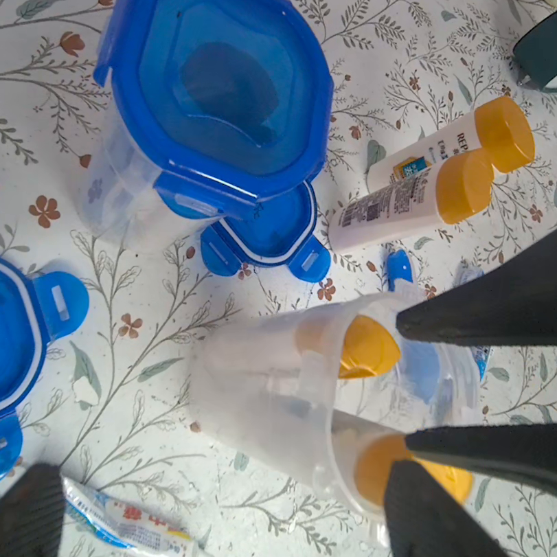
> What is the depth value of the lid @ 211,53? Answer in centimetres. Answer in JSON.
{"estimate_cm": 17.3}
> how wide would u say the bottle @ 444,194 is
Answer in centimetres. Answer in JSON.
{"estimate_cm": 3.3}
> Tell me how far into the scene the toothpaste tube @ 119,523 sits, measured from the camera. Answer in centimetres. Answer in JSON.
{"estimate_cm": 23.2}
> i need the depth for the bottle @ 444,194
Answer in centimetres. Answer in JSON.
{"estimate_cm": 25.2}
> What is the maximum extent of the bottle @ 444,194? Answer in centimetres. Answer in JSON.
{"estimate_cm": 11.6}
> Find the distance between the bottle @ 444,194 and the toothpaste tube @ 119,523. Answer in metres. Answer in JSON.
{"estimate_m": 0.234}
